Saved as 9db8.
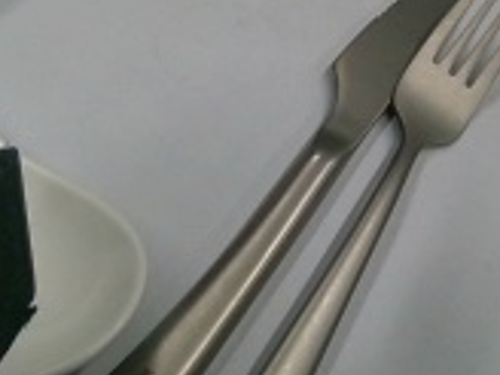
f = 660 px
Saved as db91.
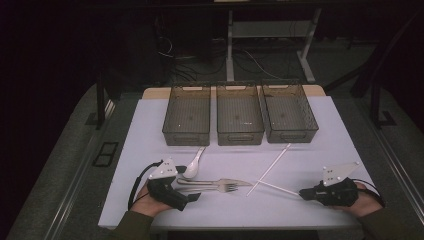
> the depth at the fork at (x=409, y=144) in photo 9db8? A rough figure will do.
About 18cm from the camera.
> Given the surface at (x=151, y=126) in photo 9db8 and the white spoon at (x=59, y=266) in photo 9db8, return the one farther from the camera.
It's the surface at (x=151, y=126) in photo 9db8.
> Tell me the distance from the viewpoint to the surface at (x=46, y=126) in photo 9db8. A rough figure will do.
18cm, roughly.
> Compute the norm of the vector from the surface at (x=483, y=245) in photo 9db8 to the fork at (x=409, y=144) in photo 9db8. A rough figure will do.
Around 3cm.
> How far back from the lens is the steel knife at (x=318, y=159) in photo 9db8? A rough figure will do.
Roughly 17cm from the viewpoint.
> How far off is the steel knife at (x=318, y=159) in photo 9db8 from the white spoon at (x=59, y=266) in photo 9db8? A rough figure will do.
Approximately 7cm.
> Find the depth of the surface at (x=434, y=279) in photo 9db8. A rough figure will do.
Approximately 16cm.
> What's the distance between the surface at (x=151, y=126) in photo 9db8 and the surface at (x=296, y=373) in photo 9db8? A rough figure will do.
approx 8cm
